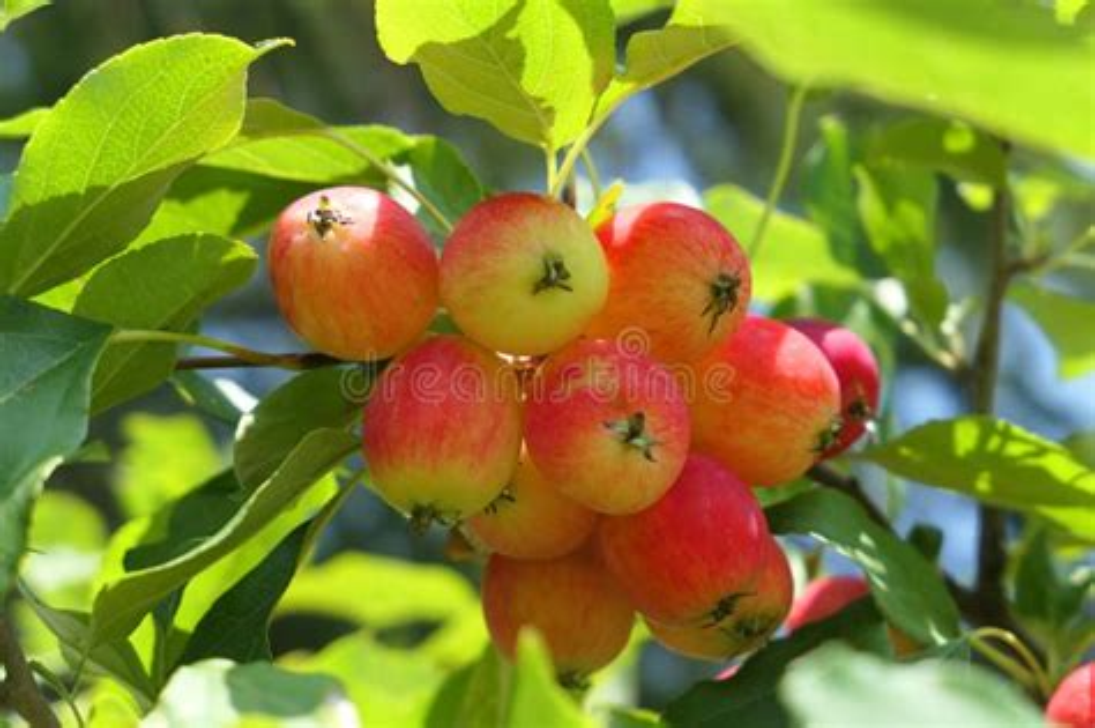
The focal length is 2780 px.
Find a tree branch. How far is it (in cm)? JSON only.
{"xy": [987, 403], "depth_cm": 57.5}
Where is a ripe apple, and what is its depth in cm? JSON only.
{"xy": [442, 431], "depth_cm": 43.9}
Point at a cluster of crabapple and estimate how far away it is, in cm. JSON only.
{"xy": [578, 405], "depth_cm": 44.2}
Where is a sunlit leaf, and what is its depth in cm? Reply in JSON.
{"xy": [218, 541], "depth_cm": 42.4}
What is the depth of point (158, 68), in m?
0.444
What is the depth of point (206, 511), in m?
0.514
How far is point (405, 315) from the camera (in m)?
0.453
